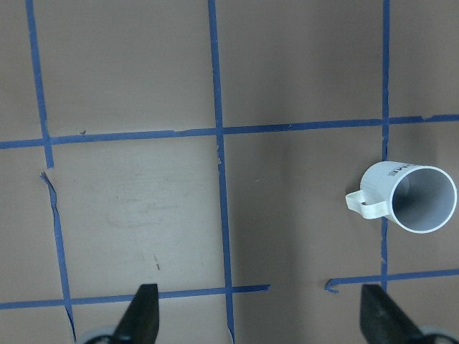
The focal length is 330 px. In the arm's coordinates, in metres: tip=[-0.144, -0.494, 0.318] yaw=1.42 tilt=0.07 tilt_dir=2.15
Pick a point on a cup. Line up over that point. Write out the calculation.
Cup: pixel (414, 195)
Spot straight below the gripper: (230, 198)
Error right in the image ~ 0.257 m
Error up in the image ~ 0.002 m
Image right, in the arm's axes = (cos(yaw), sin(yaw)) = (cos(1.42), sin(1.42)) = (0.150, 0.989)
Image up, in the arm's axes = (-sin(yaw), cos(yaw)) = (-0.989, 0.150)
Move = error right * image right + error up * image up = 0.257 * (0.150, 0.989) + 0.002 * (-0.989, 0.150) = (0.037, 0.254) m
Goal = tip + move = (-0.144, -0.494) + (0.037, 0.254) = (-0.107, -0.240) m
Length of the move = sqrt(0.037**2 + 0.254**2) = 0.257 m
Lined up before the move (within 0.02 m)? 0.257 >= 0.02, so no
